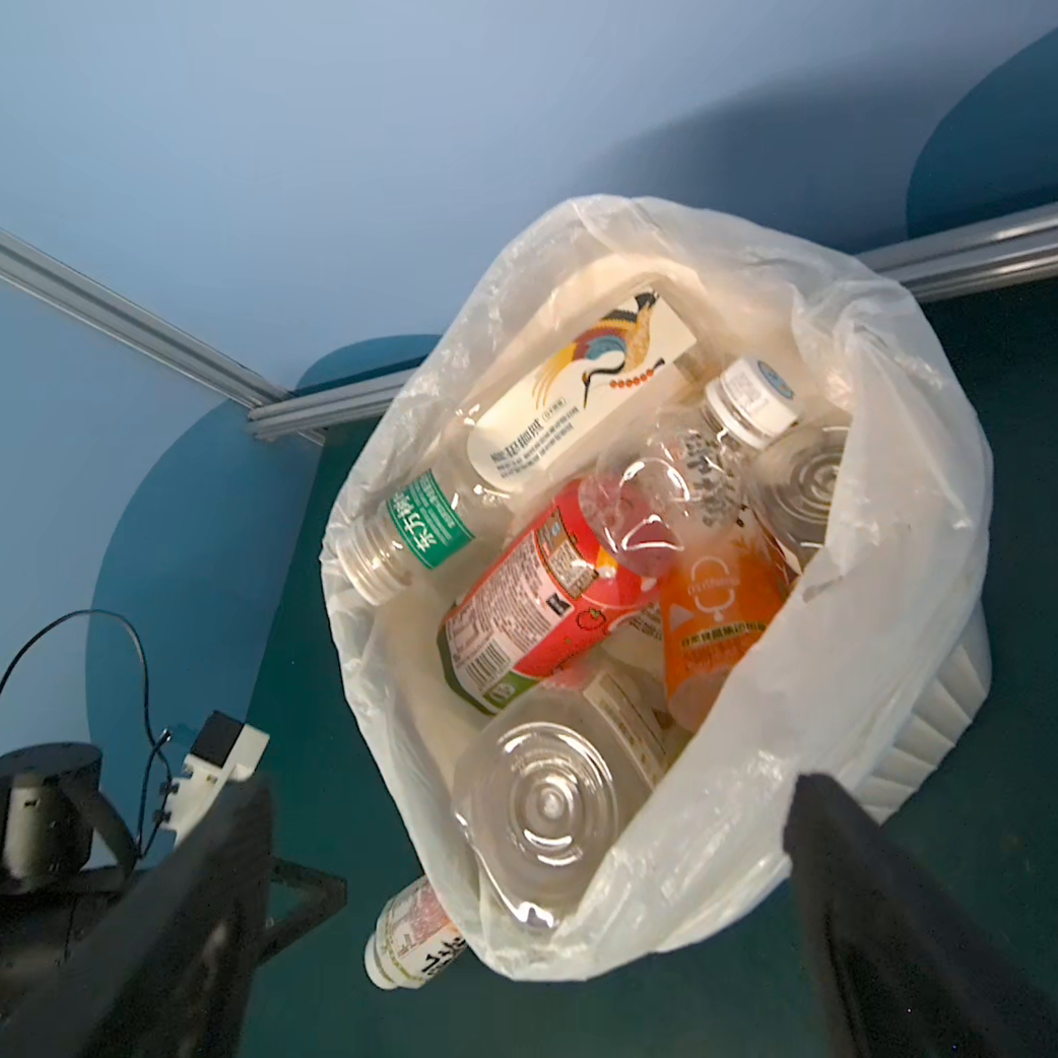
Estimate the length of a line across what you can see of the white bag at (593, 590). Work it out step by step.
Actual span ≈ 26.8 cm
Edges: (353, 711), (969, 403)
Apparent span = √((969 − 353)² + (711 − 403)²) = 689 px
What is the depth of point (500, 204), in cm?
51.7
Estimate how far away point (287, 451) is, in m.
0.951
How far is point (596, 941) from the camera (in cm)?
20.2
